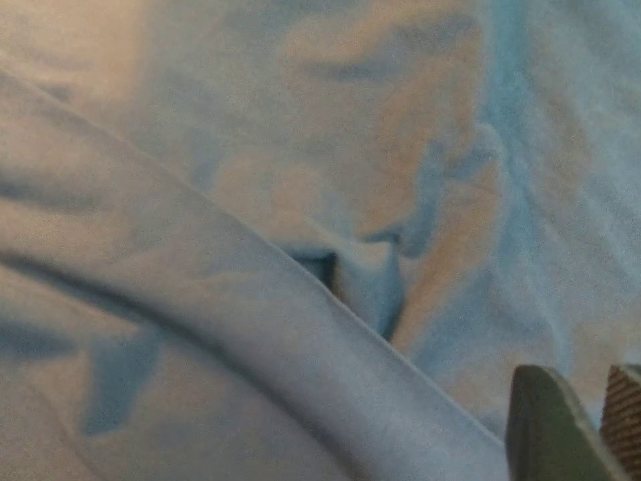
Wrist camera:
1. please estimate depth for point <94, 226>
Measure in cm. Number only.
23.8
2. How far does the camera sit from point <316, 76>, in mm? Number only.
259
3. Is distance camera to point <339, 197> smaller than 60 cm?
yes
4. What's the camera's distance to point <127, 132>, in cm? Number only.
25.3
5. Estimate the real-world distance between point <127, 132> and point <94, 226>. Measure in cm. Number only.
4.2
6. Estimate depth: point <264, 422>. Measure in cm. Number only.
22.1
